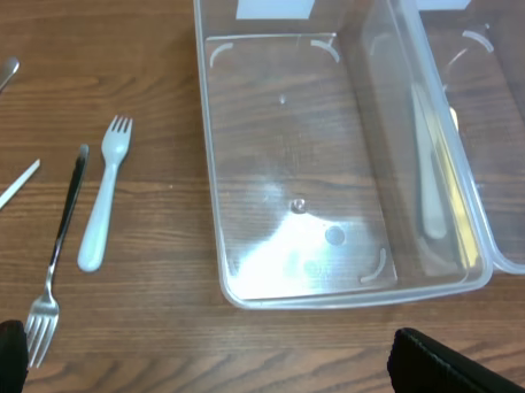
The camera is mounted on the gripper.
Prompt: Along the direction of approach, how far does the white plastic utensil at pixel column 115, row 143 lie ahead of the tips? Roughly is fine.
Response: 11 inches

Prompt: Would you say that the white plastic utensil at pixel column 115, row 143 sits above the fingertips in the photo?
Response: Yes

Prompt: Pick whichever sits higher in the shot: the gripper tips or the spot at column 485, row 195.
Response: The spot at column 485, row 195

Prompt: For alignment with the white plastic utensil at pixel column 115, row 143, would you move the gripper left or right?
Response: Left

